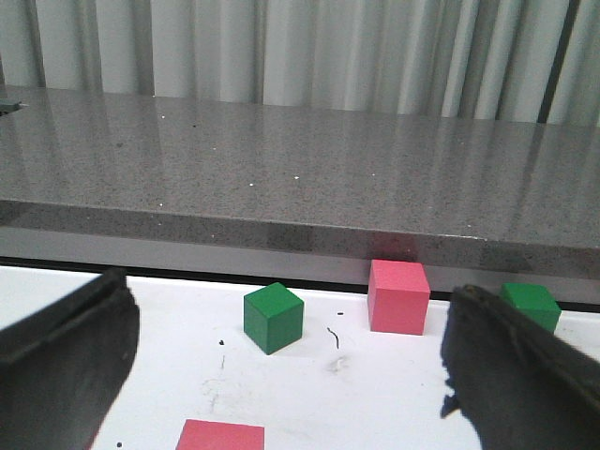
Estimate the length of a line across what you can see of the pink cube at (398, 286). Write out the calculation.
Physical span ≈ 8.1 cm
Edges: (395, 332), (401, 261)
Span in pixels = √((401 − 395)² + (332 − 261)²) = 71 px
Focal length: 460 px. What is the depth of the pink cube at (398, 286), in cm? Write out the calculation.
Distance from the camera = focal length × physical span / span in pixels = 460 × 8.1 / 71 = 52.5 cm
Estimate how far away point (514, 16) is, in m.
1.044
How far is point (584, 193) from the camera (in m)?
0.698
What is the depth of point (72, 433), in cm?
7.8
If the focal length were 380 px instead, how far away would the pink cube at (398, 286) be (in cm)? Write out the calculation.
Distance from the camera = focal length × physical span / span in pixels = 380 × 8.1 / 71 = 43.4 cm
